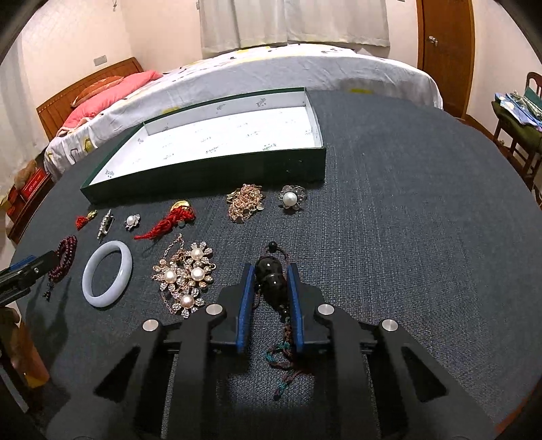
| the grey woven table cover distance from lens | 137 mm. |
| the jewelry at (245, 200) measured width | 32 mm. |
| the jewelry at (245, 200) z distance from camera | 172 mm. |
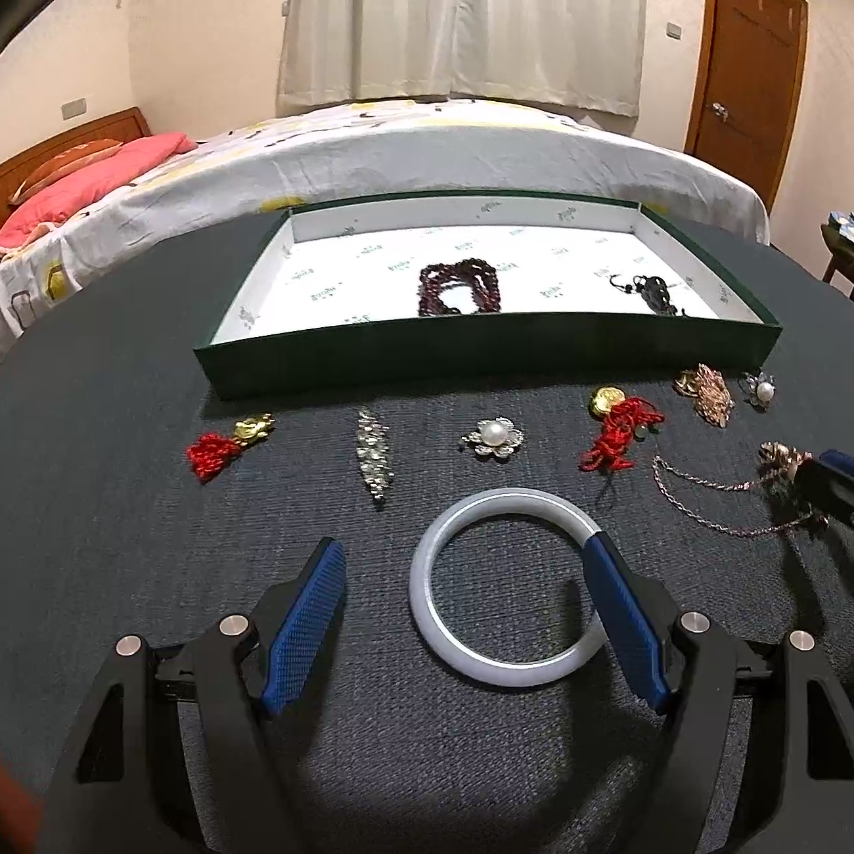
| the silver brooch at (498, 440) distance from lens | 161 mm. |
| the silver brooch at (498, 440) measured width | 20 mm. |
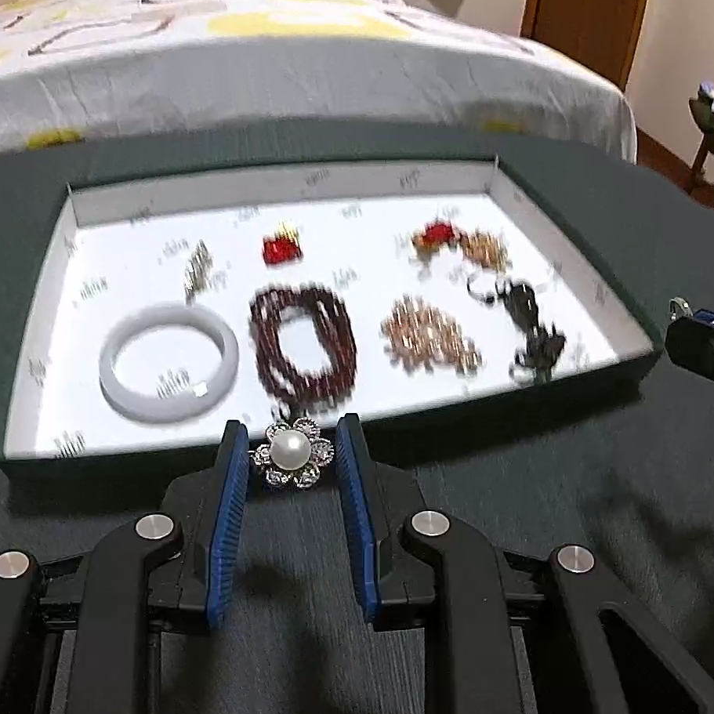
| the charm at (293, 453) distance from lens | 127 mm. |
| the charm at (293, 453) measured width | 20 mm. |
